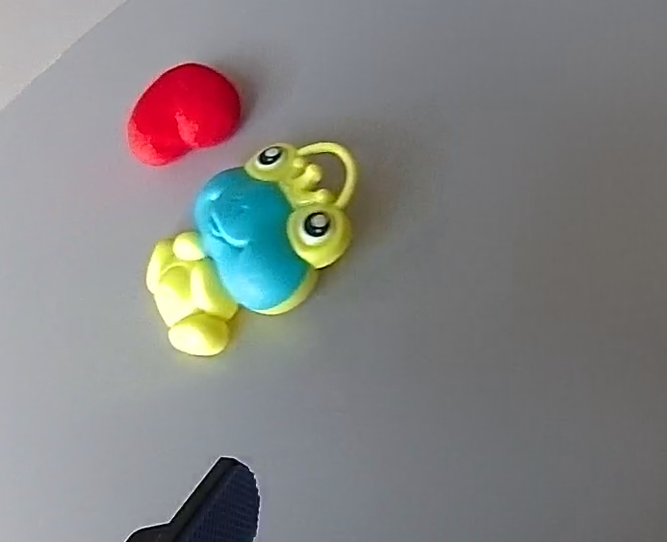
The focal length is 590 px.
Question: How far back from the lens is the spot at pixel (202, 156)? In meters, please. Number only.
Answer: 0.239

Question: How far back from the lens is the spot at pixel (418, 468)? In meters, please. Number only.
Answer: 0.162

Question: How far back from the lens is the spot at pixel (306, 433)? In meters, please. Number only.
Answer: 0.173

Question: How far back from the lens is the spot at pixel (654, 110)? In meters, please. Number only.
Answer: 0.211

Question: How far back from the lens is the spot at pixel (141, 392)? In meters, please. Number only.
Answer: 0.192

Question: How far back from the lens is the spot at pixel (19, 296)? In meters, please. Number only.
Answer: 0.225

